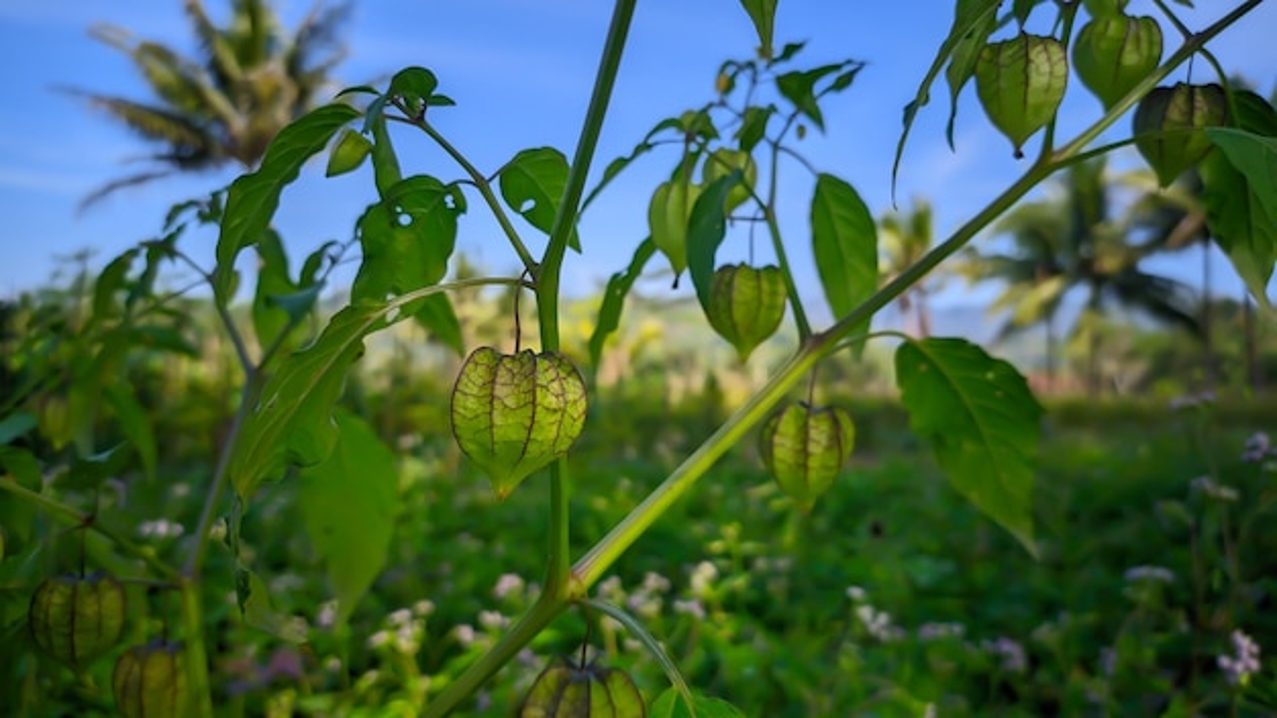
For my lab report, what is the width of the green lantern-shaped husk seen at 517,413 in centimetres? A rough figure will do.
3 cm
For my lab report, what is the width of the green leaf seen at 976,425 in centimetres? A rough figure will do.
3 cm
Measure the straight-line distance from the green lantern-shaped husk seen at 517,413 to the green leaf seen at 976,425.
A. 21 cm B. 9 cm C. 14 cm
C
length the green leaf seen at 976,425 please
A. 15 cm B. 9 cm C. 6 cm D. 4 cm
C
Estimate depth: the green leaf seen at 976,425.
A. 24 cm B. 42 cm C. 14 cm D. 73 cm
B
Can you tell how far the green stem seen at 221,478 is from the camera?
A. 41 cm B. 20 cm
A
